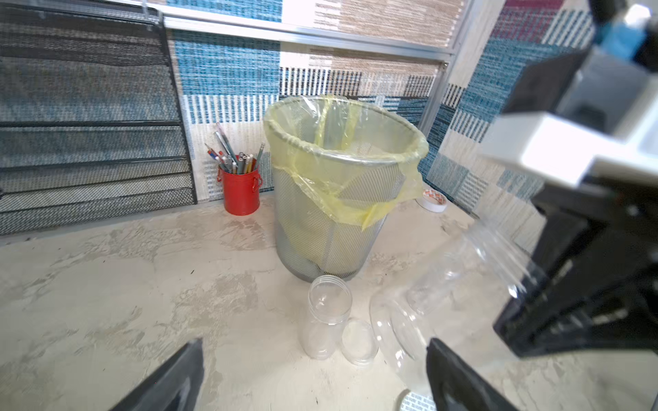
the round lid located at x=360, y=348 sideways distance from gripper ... 2.7 in to the right.
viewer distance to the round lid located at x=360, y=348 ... 15.0 in.
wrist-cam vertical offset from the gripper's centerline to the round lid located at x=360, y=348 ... 11.5 in down.
